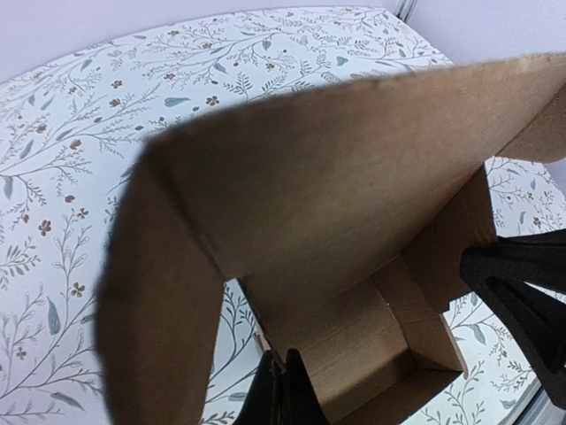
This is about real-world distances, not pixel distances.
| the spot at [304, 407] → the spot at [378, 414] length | 161 mm |
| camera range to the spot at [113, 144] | 293 mm |
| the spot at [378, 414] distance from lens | 171 mm |
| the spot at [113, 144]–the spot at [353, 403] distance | 340 mm |
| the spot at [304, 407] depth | 61 mm |
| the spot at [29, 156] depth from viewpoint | 271 mm |
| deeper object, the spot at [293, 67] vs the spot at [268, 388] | the spot at [293, 67] |
